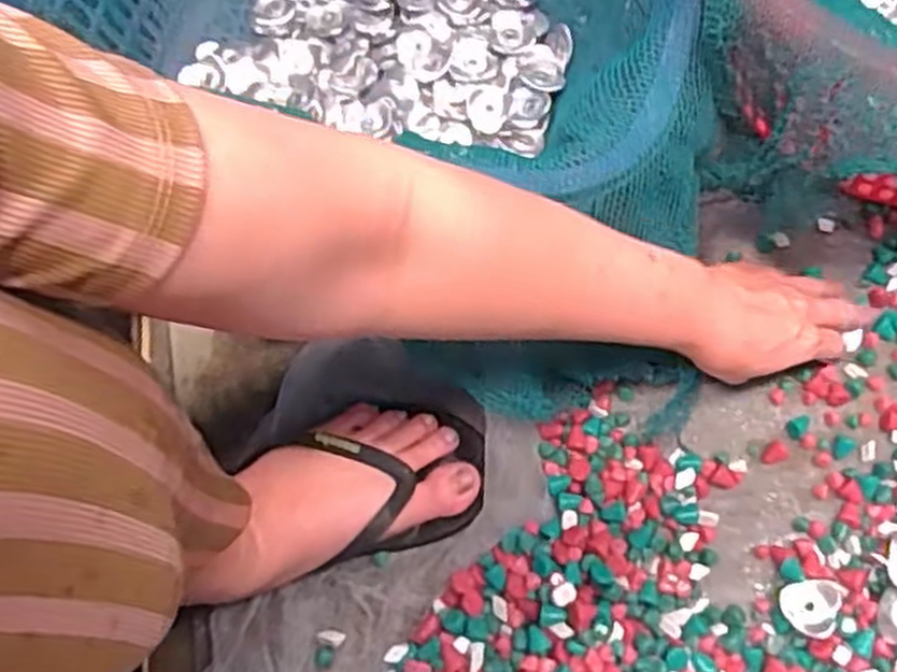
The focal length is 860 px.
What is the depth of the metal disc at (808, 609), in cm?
52.3
